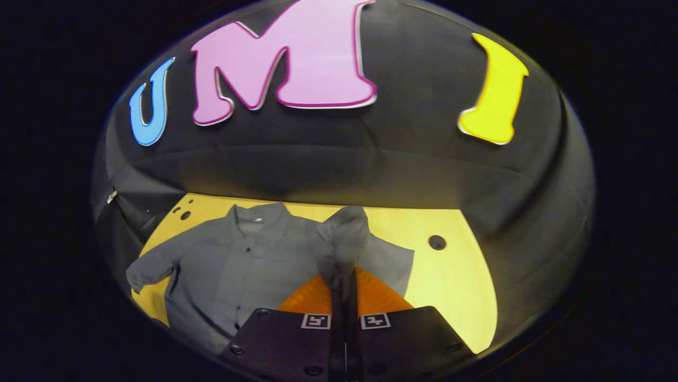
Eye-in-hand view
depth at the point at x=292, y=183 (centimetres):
42.5
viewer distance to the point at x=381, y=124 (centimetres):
26.2
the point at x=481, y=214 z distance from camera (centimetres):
36.8
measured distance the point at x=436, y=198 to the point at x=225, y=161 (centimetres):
57.5
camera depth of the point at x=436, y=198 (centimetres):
42.6
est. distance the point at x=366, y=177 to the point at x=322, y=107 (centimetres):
20.6
